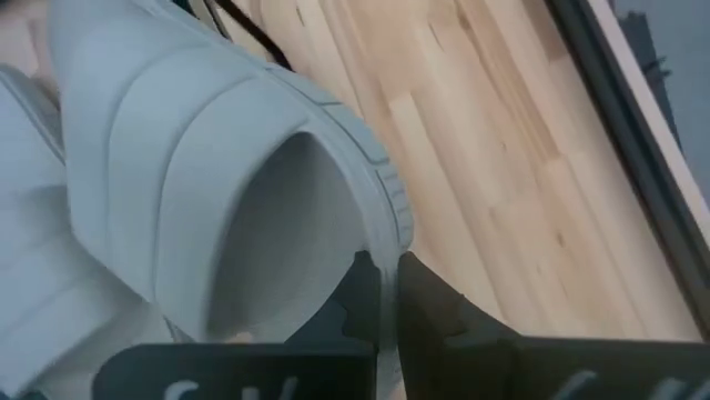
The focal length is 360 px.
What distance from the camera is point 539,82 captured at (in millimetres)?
308

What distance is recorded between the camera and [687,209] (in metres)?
0.270

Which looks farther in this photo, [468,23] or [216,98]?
[468,23]

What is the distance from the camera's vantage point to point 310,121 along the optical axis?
9.9 cm

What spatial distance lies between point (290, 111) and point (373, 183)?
3.0cm

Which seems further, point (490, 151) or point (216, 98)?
point (490, 151)

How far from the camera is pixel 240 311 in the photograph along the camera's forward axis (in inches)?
5.30

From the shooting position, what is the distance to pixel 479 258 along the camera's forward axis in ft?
1.033

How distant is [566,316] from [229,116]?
0.316m

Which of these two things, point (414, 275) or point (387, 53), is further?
point (387, 53)

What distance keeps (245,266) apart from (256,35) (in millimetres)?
314

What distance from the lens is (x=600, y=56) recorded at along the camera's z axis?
0.288 metres

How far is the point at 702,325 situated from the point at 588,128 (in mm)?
175

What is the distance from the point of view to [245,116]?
3.84 inches

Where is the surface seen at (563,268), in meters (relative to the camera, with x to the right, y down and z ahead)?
(0.177, 0.056, 0.300)

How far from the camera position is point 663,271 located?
284 mm

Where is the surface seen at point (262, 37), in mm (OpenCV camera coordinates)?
(-92, -169, 367)

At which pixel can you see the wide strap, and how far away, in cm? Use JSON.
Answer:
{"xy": [200, 132], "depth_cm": 9.8}
